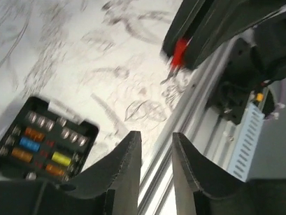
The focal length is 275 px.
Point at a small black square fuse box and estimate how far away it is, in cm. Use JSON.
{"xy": [43, 147], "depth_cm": 29.0}
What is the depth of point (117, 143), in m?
0.361
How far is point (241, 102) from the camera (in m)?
0.484
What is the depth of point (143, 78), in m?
0.420
